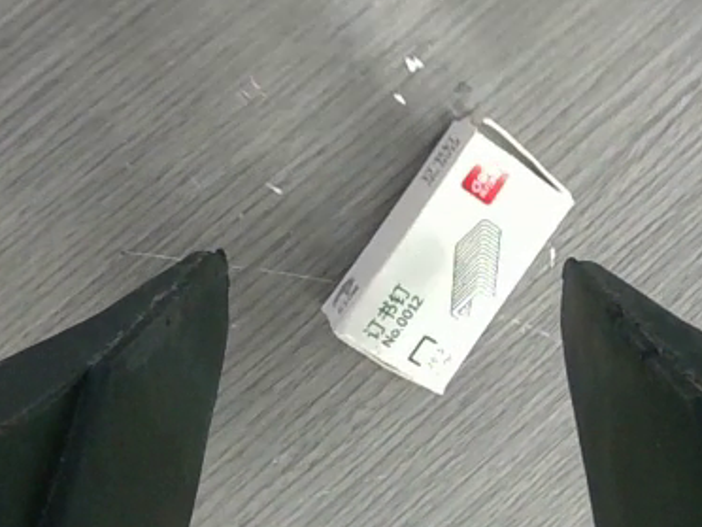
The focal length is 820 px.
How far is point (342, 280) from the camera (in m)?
0.188
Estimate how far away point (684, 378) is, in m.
0.088
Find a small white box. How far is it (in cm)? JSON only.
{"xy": [453, 250], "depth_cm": 17.8}
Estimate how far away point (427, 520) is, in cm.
21.0
